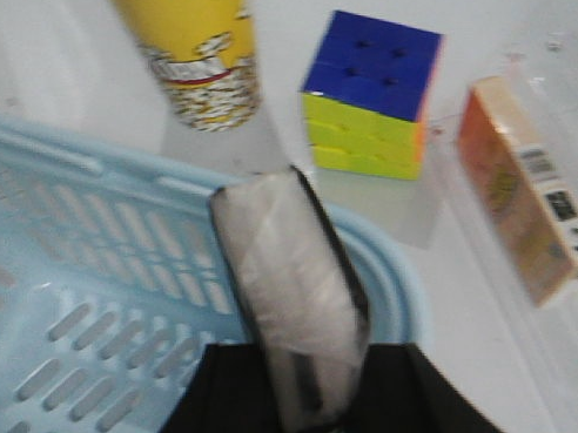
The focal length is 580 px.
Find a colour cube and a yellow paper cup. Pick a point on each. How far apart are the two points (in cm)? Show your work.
Colour cube: pixel (365, 88), depth: about 42.5 cm
Yellow paper cup: pixel (190, 22), depth: about 39.0 cm
Gap in the image plane: about 12.7 cm
Depth gap = 42.5 - 39.0 = 3.5 cm
Total distance = sqrt(gap in the image plane^2 + depth gap^2) = sqrt(12.7^2 + 3.5^2) = 13.2 cm
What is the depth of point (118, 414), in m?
0.41
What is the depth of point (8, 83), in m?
0.56
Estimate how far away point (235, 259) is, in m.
0.10
